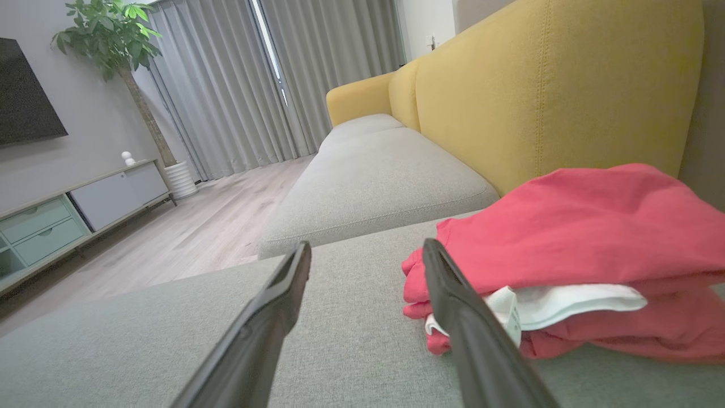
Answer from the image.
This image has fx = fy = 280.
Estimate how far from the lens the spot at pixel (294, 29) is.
Roughly 308 cm
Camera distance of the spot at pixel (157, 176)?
Roughly 261 cm
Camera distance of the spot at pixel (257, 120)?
Roughly 348 cm
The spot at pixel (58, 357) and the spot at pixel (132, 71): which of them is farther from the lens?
The spot at pixel (132, 71)
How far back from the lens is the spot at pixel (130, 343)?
Roughly 31 cm
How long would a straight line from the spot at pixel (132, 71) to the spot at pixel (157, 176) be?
Roughly 119 cm
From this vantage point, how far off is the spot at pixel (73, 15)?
Roughly 231 cm
